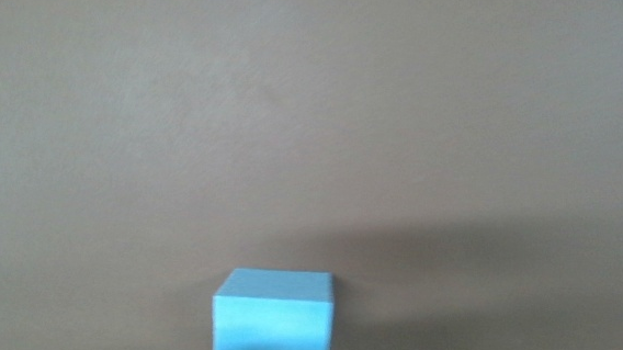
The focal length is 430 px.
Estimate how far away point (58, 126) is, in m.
0.266
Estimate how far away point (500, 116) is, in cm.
24.1
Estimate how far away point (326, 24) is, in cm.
24.4
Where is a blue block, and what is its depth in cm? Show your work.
Pixel: (272, 315)
Endpoints: (214, 340), (328, 346)
Size in pixels = √((328 − 214)² + (346 − 340)²) = 114 px
Physical size ≈ 5.4 cm
Distance from the camera = focal length × physical size ÷ size in pixels = 430 × 5.4 ÷ 114 = 20.4 cm
